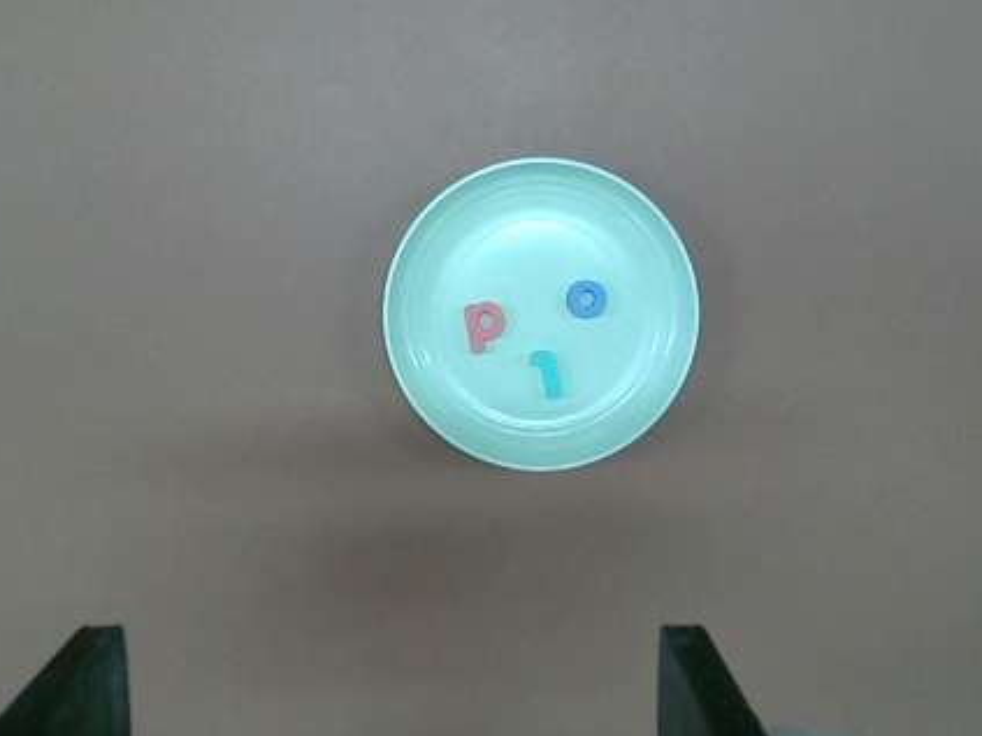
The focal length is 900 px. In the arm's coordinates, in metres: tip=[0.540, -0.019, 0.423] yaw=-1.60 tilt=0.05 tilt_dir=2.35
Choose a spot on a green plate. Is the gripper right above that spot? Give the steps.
Green plate: at (632, 237)
Where the gripper would land: (460, 319)
Gap right in the picture ≈ 0.111 m
Gap up in the picture ≈ 0.050 m
Picture right, in the arm's axes = (cos(yaw), sin(yaw)) = (cos(-1.60), sin(-1.60)) = (-0.029, -1.000)
Picture up, in the arm's axes = (-sin(yaw), cos(yaw)) = (1.000, -0.029)
Move = gap right × picture right + gap up × picture up = 0.111 × (-0.029, -1.000) + 0.050 × (1.000, -0.029) = (0.047, -0.112) m
New position = tip + move = (0.540, -0.019) + (0.047, -0.112) = (0.587, -0.131) m
Length of the move = √(0.047² + (-0.112)²) = 0.121 m
Lined up (within 0.02 m)? 0.121 ≥ 0.02, so no
